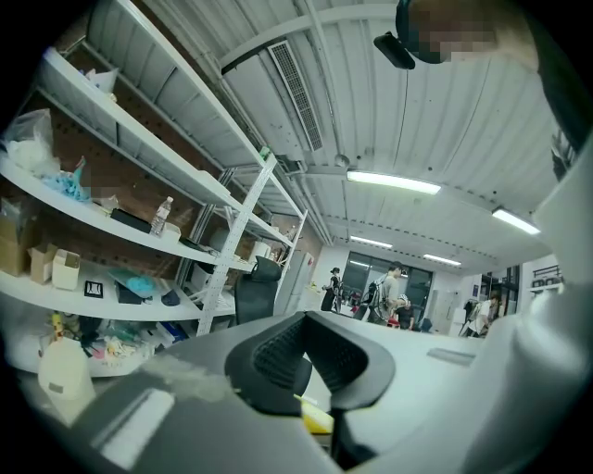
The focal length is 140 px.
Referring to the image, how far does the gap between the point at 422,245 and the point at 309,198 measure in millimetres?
3017

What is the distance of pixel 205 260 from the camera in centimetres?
79.1

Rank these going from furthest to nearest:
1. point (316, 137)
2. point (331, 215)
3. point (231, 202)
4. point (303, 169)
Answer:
point (331, 215) → point (303, 169) → point (316, 137) → point (231, 202)

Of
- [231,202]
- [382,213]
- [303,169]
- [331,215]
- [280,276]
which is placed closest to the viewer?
[231,202]

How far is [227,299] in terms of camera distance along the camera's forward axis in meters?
1.203

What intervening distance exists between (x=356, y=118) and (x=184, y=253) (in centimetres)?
200.7

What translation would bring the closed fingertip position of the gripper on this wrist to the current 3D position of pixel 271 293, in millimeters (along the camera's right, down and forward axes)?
(-243, 381, 962)

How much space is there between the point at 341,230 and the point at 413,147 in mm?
3129

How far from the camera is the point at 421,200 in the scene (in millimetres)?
1881

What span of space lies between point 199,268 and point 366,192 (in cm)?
271.4

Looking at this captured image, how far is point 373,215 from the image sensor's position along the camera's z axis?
291.3 centimetres

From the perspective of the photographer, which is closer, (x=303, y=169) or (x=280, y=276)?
(x=280, y=276)

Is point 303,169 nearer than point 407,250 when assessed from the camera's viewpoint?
Yes

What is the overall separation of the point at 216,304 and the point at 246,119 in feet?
6.153

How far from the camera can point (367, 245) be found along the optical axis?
15.244ft

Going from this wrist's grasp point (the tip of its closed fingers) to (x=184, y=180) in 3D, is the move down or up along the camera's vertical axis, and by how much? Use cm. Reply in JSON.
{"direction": "up", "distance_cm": 43.1}

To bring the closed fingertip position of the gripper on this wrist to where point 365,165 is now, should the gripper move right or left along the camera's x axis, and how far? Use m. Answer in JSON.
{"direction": "right", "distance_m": 0.944}

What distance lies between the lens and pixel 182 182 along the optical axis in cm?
78.5

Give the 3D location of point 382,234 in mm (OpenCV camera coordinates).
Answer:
(2038, -115, 3186)

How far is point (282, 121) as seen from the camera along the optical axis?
1.256m

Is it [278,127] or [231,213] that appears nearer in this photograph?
[231,213]

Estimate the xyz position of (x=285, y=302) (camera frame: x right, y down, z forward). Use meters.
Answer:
(-0.252, 1.111, 2.327)

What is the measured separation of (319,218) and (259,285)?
260.0cm

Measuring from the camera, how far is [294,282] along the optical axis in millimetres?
2401

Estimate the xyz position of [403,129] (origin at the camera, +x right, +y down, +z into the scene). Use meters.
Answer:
(1.128, -1.208, 1.077)

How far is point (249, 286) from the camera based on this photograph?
839 millimetres

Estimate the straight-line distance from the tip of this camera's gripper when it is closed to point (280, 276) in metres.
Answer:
1.027
